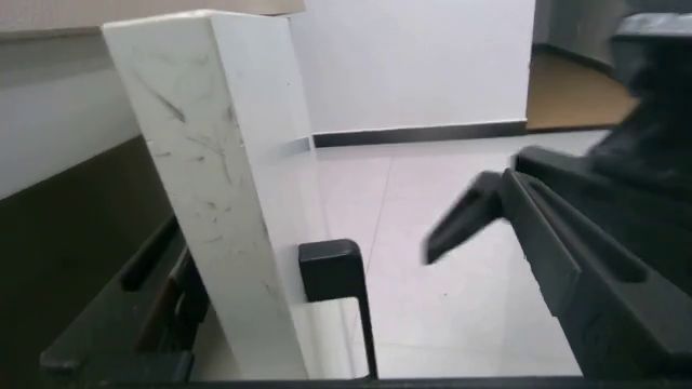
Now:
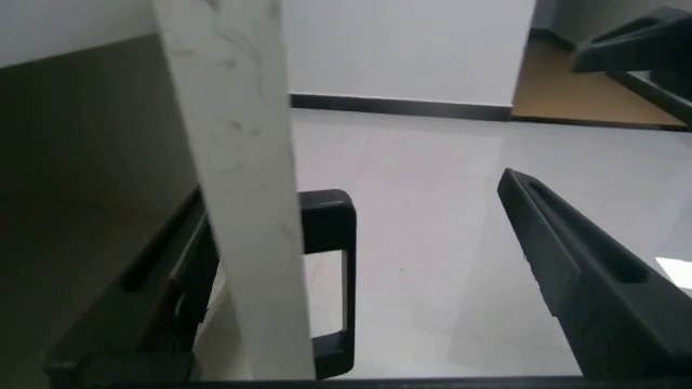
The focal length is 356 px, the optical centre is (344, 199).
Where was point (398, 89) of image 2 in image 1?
[411, 117]
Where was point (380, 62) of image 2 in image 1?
[391, 94]
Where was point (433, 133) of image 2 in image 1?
[451, 156]
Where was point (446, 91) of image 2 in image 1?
[458, 114]
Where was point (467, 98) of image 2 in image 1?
[480, 118]
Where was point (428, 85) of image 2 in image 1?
[440, 111]
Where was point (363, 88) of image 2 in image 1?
[378, 121]
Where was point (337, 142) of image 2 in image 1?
[360, 175]
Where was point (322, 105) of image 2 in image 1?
[340, 142]
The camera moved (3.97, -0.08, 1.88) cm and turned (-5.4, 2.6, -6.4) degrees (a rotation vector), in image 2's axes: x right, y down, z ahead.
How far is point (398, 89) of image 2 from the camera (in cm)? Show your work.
Same point in image 1: (411, 117)
Lens distortion: small
With the camera's turn undone = (411, 117) rotated by (5.4, -2.6, 6.4) degrees = (407, 89)
Shift in x = 407 - 398 = 9 px, too small to triangulate
Estimated depth: about 148.7 cm
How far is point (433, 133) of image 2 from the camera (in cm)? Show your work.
Same point in image 1: (451, 156)
Lens distortion: small
With the camera's turn undone = (451, 156) rotated by (5.4, -2.6, 6.4) degrees = (441, 134)
Shift in x = 441 - 433 = 8 px, too small to triangulate
Estimated depth: about 144.7 cm
